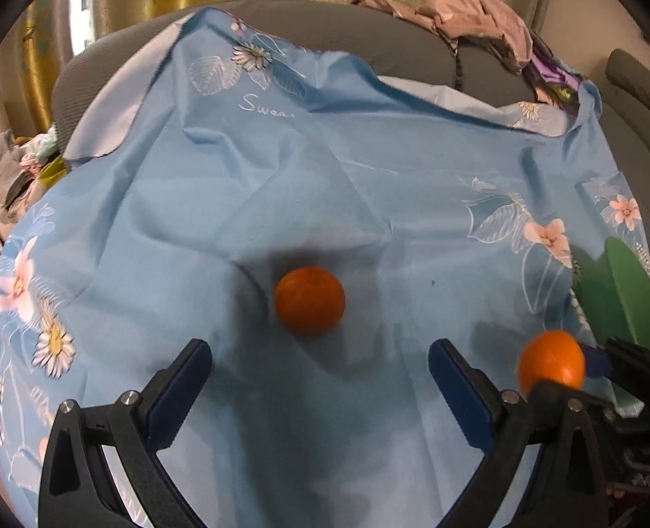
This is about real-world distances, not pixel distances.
### Measure how far the point at <262, 119> and the point at <357, 268> are from each other. A rough figure will do.
0.26m

### The point at <123, 135> and the point at <523, 173>: which is further from the camera?
The point at <523, 173>

### The point at <523, 173> from the point at <123, 135>, distance? A rough figure will do.
0.64m

